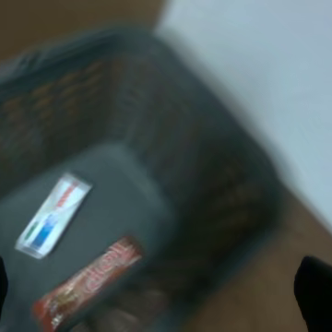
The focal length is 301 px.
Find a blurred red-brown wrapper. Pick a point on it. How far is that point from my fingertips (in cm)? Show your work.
Where the fingertips would meet: at (145, 272), depth ≈ 9.5 cm
Blurred red-brown wrapper: at (89, 276), depth ≈ 45.2 cm
Forward = object depth − fingertip depth = 45.2 − 9.5 = 35.7 cm
Right of the fingertips ≈ -8.8 cm
Down from the fingertips ≈ 13.2 cm
Distance = √(forward² + right² + down²) = √(35.7² + (-8.8)² + 13.2²) = 39.1 cm
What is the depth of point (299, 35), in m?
0.494
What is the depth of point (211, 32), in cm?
62.6
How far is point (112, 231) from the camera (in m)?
0.500
